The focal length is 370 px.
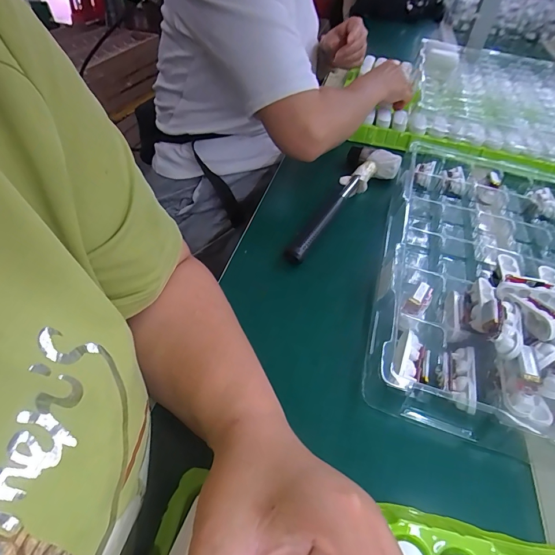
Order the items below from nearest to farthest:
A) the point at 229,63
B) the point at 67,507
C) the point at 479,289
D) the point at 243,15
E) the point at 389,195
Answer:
the point at 67,507
the point at 479,289
the point at 243,15
the point at 229,63
the point at 389,195

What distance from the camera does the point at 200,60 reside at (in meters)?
0.494

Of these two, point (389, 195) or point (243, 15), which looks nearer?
point (243, 15)

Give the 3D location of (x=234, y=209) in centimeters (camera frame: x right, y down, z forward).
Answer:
(-7.3, -11.4, 61.8)

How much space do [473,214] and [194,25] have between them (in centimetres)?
42.6

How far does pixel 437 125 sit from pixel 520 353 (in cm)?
43.2

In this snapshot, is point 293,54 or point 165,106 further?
point 165,106

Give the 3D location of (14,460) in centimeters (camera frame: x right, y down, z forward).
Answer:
(-11.3, 7.8, 15.7)

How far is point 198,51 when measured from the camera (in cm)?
48.8

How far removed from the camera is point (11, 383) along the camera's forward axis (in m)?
0.154

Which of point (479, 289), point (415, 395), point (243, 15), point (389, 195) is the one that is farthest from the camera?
point (389, 195)

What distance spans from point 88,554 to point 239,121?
512 millimetres

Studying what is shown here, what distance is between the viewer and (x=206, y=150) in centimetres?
60.3

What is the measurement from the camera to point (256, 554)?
0.153 m

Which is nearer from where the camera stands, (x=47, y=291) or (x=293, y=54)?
(x=47, y=291)

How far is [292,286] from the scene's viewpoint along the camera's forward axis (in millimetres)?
406

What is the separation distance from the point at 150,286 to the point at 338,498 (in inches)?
7.07

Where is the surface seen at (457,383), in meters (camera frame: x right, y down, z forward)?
(0.153, 0.090, 0.313)

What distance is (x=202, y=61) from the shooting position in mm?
493

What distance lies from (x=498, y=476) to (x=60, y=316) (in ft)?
1.107

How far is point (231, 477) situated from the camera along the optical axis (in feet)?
0.582

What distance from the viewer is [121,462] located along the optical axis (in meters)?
0.189

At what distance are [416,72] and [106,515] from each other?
2.750 feet
